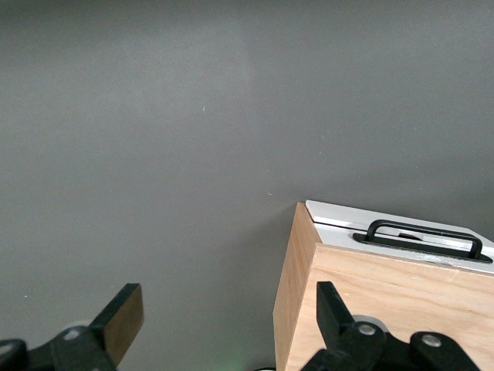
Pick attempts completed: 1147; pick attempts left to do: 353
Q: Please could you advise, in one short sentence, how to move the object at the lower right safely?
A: Support it firmly by the sides of its body and keep it level, as the top part might open or come loose.
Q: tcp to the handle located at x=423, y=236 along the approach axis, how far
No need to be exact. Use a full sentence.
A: The fingertips would draw level with the handle located at x=423, y=236 after a forward move of 30cm.
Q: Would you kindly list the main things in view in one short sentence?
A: I can see a wooden box with a white top and a black handle, a plain grey surface, and two black gripper fingers.
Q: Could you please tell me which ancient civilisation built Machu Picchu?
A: The Inca civilisation
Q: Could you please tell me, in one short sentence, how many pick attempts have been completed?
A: 1147 pick attempts have been completed.
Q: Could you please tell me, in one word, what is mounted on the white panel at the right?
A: Handle
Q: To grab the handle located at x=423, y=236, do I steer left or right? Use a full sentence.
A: Measured against the claw, the handle located at x=423, y=236 lies right.
